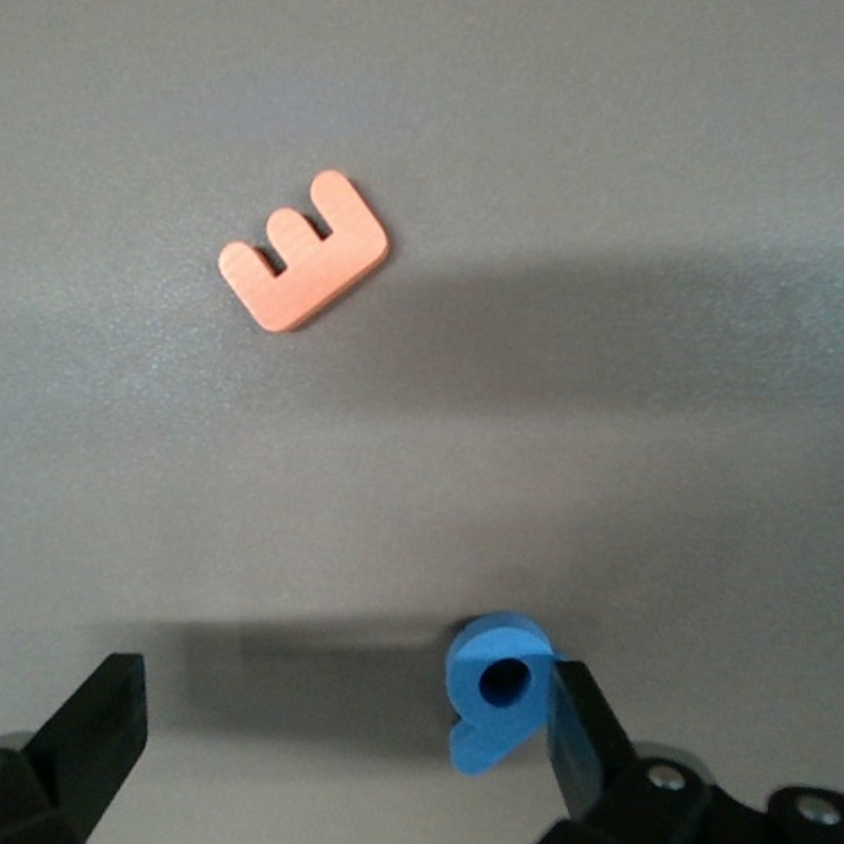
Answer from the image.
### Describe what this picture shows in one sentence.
An orange letter E and a blue piece with a round hole lie on a plain grey surface, with black gripper fingers reaching in at the bottom.

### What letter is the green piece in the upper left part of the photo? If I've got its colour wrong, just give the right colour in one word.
Orange

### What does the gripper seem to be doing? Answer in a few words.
Picking up or moving toy letters

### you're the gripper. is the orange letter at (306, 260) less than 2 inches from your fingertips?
no

